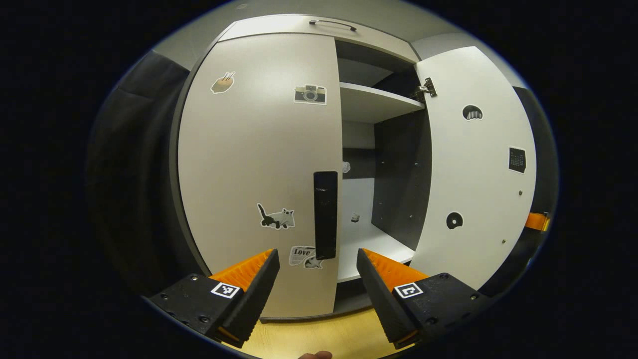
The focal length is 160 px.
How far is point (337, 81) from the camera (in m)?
0.205
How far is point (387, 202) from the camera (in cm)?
49.1
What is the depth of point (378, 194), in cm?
53.9
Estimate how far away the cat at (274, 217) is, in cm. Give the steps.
Actual span ≈ 5.0 cm
Edges: (260, 215), (294, 221)
Span in the image = √((294 − 260)² + (221 − 215)²) = 35 px
Distance from the camera = focal length × actual span ÷ span in the image = 160 × 5.0 ÷ 35 = 22.9 cm
